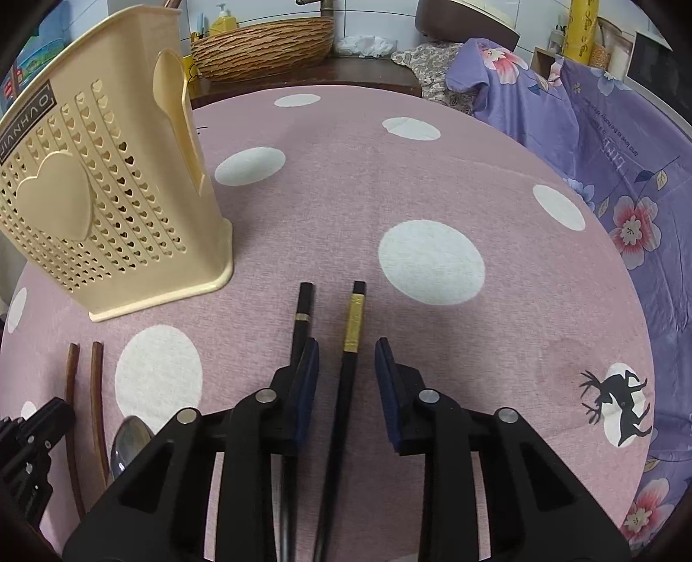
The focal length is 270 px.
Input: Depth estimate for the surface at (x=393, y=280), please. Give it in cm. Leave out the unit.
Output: 15.3
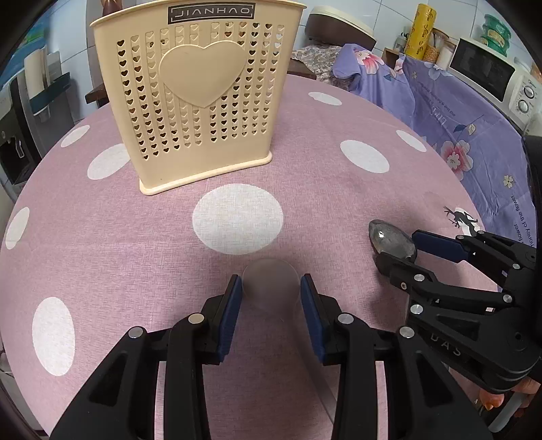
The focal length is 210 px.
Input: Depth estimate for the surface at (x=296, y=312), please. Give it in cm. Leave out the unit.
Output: 12.2
